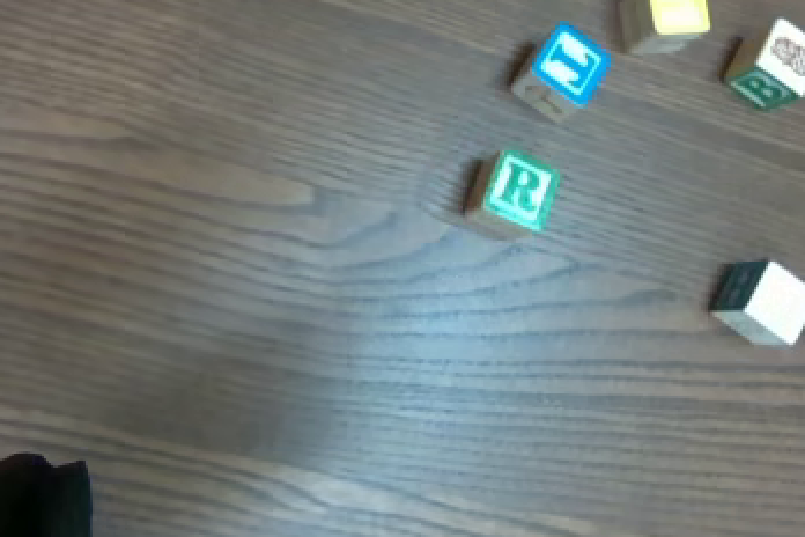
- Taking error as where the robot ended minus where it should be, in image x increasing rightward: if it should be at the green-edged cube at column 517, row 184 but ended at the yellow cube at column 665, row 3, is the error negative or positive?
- positive
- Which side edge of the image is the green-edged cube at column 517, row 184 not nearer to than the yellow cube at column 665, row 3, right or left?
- right
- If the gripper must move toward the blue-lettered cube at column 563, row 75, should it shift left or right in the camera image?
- right
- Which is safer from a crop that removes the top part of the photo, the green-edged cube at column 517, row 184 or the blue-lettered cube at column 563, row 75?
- the green-edged cube
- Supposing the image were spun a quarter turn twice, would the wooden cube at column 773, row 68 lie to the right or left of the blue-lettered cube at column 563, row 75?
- left
